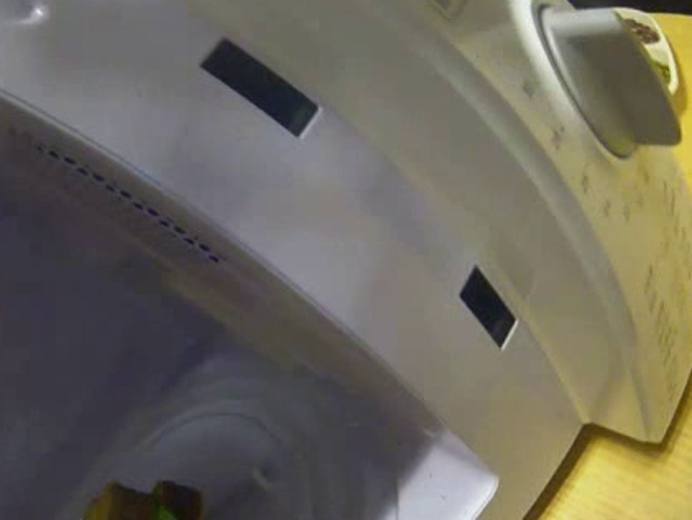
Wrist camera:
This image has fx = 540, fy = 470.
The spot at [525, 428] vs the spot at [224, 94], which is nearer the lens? the spot at [224, 94]
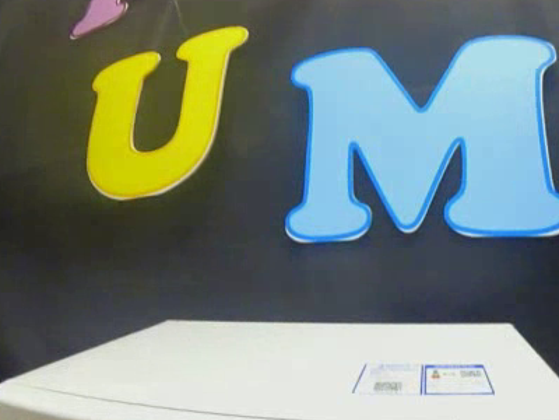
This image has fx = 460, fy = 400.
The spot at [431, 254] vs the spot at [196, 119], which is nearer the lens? the spot at [431, 254]
